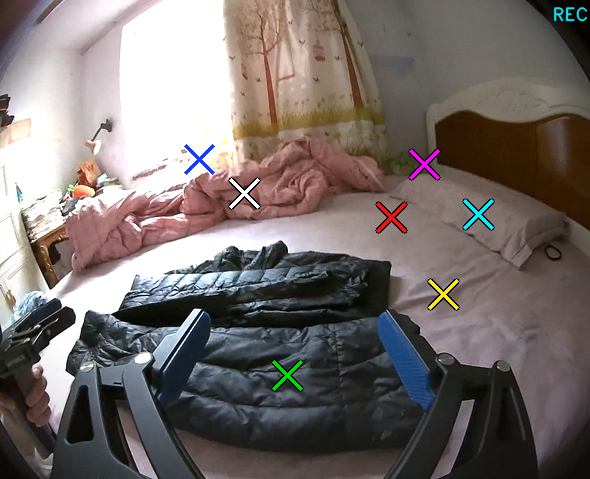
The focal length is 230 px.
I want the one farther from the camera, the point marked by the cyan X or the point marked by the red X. the point marked by the red X
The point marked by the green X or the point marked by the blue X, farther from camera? The point marked by the blue X sits farther back.
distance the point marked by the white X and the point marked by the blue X My estimate is 61.7 centimeters.
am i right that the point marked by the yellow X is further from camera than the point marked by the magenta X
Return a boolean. false
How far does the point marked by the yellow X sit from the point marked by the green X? They're about 29.3 centimeters apart.
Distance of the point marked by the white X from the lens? About 87.7 centimeters.
